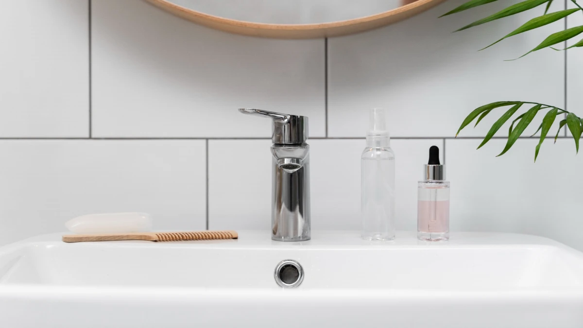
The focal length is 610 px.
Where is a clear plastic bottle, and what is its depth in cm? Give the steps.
Location: (377, 181)
Endpoints: (377, 108), (377, 240)
Size in pixels = 240 - 108 = 132 px
Real size ≈ 15.4 cm
Distance from the camera = focal length × real size / size in pixels = 610 × 15.4 / 132 = 71.2 cm
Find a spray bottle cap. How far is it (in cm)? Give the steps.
Location: (378, 129)
Endpoints: (377, 107), (378, 146)
Size in pixels = √((378 - 377)² + (146 - 107)²) = 39 px
Real size ≈ 4.5 cm
Distance from the camera = focal length × real size / size in pixels = 610 × 4.5 / 39 = 70.4 cm
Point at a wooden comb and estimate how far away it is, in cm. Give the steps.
Location: (152, 235)
Endpoints: (63, 237), (238, 235)
Size in pixels = √((238 - 63)² + (237 - 235)²) = 175 px
Real size ≈ 20.1 cm
Distance from the camera = focal length × real size / size in pixels = 610 × 20.1 / 175 = 70.1 cm
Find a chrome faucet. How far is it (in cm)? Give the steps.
Location: (289, 176)
Endpoints: (284, 114), (294, 240)
Size in pixels = √((294 - 284)² + (240 - 114)²) = 126 px
Real size ≈ 14.5 cm
Distance from the camera = focal length × real size / size in pixels = 610 × 14.5 / 126 = 70.2 cm
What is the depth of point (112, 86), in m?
0.81
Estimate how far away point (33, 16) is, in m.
0.81
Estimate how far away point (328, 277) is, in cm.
66.4
